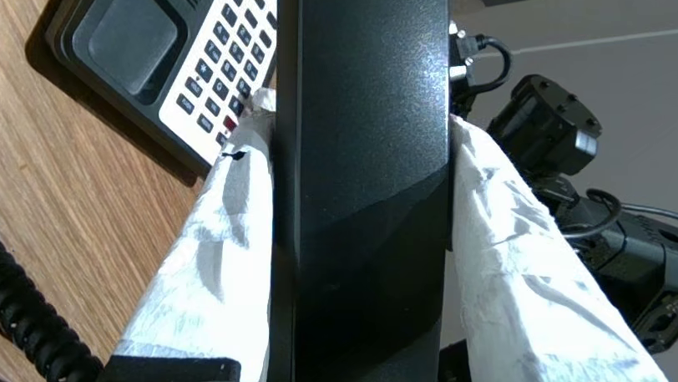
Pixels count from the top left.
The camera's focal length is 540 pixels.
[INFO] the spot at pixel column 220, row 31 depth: 350mm
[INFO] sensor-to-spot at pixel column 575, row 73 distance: 952mm
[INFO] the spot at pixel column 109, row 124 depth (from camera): 313mm
